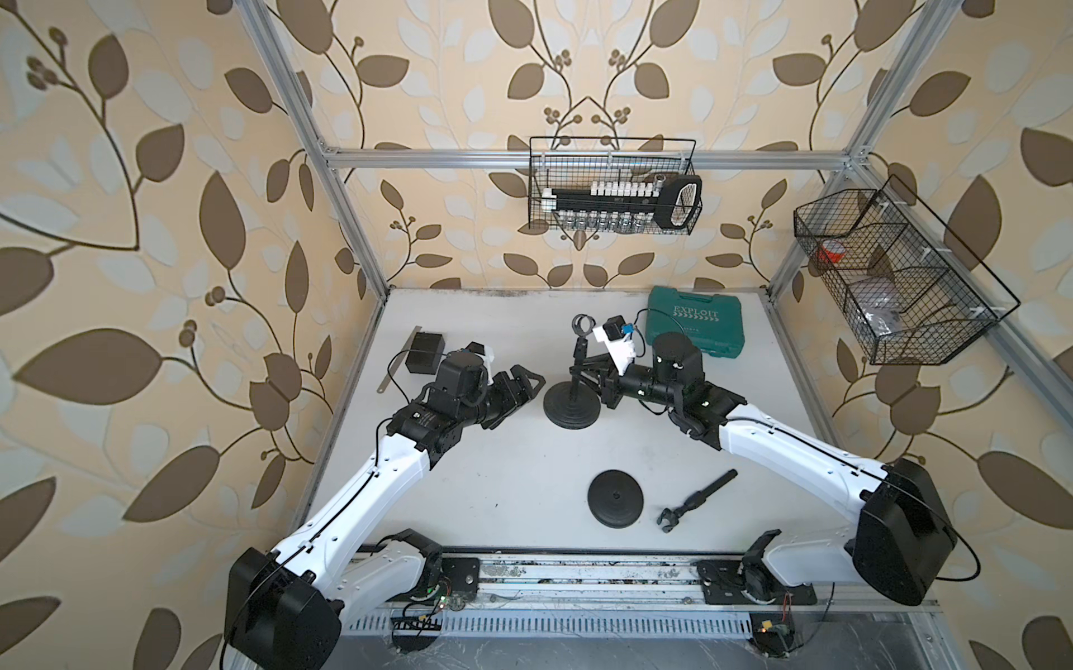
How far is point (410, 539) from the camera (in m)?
0.670
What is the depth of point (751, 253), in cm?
116.3
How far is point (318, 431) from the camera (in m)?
0.955
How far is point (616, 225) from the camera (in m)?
0.900
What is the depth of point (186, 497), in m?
0.625
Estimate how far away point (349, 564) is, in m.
0.446
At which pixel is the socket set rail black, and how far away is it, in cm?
(603, 205), 86.0 cm
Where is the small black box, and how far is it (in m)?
(425, 345), 1.061 m
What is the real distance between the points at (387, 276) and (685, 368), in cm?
97.7
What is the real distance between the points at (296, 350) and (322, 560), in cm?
58.4
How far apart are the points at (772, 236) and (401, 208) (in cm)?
98.3
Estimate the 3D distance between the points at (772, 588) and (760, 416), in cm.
31.9
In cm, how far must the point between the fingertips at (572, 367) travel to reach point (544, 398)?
9.9
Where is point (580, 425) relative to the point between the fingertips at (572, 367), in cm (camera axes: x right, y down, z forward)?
1.5, 10.6, 0.7
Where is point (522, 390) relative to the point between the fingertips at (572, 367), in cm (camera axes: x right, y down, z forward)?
-8.6, 3.3, -6.0
